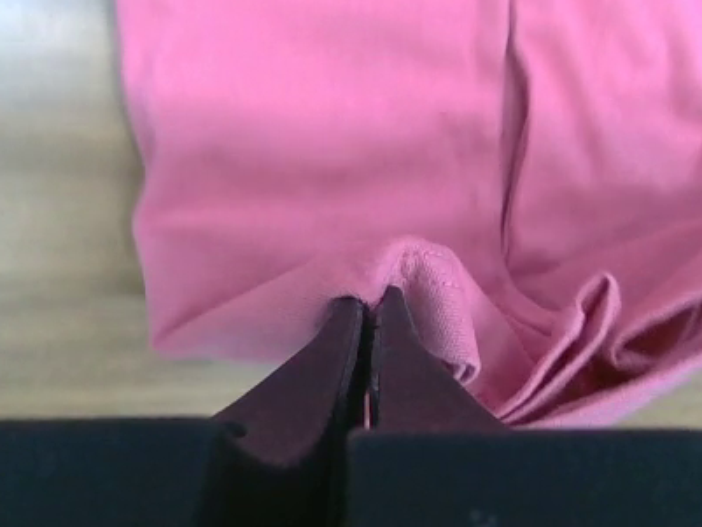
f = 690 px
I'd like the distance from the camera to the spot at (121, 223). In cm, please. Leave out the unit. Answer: 21.7
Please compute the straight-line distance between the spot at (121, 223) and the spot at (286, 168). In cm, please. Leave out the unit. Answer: 5.4
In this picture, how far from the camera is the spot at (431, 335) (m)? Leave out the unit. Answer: 0.144
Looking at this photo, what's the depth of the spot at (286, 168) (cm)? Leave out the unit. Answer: 22.7
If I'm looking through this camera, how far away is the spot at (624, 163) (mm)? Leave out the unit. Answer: 264
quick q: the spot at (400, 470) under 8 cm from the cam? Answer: yep
